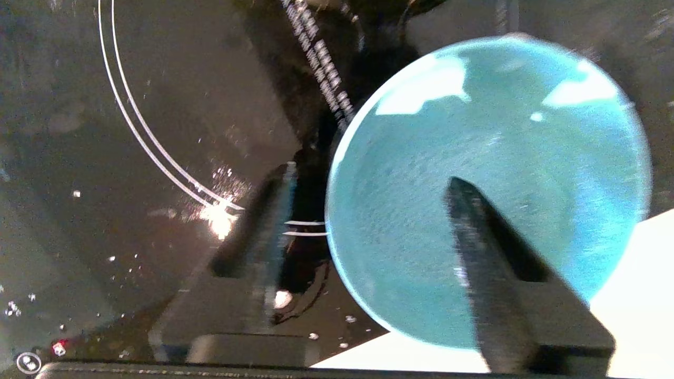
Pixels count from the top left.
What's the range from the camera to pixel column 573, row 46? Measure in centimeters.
15.6 cm
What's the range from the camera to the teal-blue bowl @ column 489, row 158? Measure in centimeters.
15.0 cm
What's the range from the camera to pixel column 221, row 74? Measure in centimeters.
15.6 cm
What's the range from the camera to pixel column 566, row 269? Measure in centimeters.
14.4 cm
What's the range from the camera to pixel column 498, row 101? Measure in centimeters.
13.9 cm
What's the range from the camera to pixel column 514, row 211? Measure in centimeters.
15.4 cm
